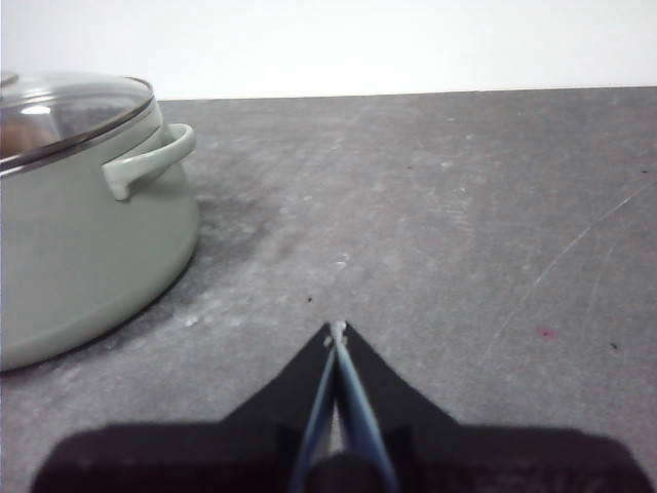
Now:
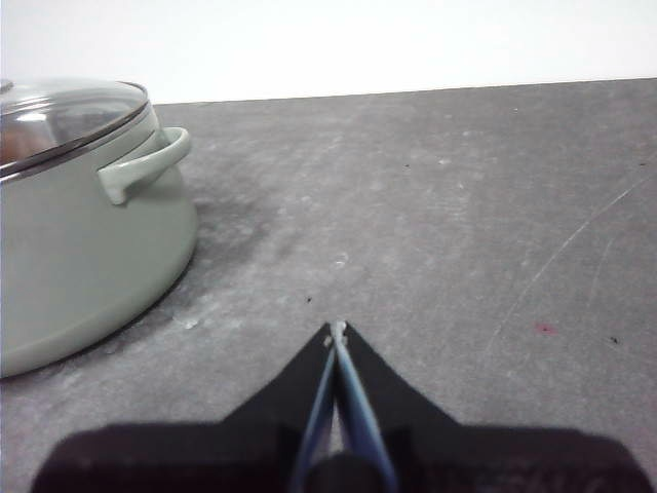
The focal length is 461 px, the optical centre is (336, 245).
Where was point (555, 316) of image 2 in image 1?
[556, 321]
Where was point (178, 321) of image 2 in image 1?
[178, 319]
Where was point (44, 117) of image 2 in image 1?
[48, 110]
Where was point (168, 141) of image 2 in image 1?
[173, 137]
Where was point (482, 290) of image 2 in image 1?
[483, 293]
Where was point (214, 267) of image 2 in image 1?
[215, 265]
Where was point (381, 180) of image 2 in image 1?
[383, 181]
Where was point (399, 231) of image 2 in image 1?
[401, 233]
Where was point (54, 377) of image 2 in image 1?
[54, 371]
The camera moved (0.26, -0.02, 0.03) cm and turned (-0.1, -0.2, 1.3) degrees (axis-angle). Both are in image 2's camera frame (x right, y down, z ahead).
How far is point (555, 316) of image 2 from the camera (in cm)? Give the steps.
Match in image 1: (556, 321)
Lens distortion: small
With the camera's turn undone = (556, 321) rotated by (0.1, 0.2, -1.3) degrees = (560, 315)
Parallax in x = 560 - 555 = 5 px, too small to triangulate
Depth by eye ≈ 29.4 cm
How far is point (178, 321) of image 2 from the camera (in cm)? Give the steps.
Match in image 1: (178, 319)
Lens distortion: small
With the camera's turn undone = (178, 319) rotated by (0.1, 0.2, -1.3) degrees = (182, 322)
Parallax in x = 182 - 178 = 4 px, too small to triangulate
Depth by eye ≈ 34.3 cm
